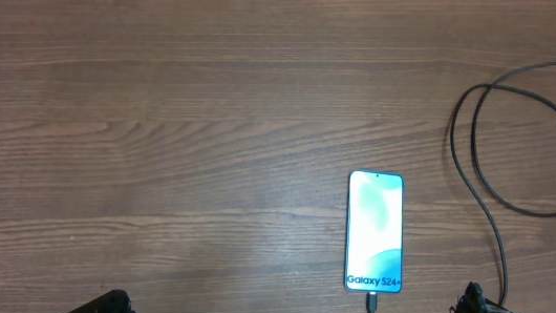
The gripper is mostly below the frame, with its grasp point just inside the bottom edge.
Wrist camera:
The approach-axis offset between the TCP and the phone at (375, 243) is 30.2 centimetres.
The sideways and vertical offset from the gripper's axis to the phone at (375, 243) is 9.9 centimetres right and 18.8 centimetres down.
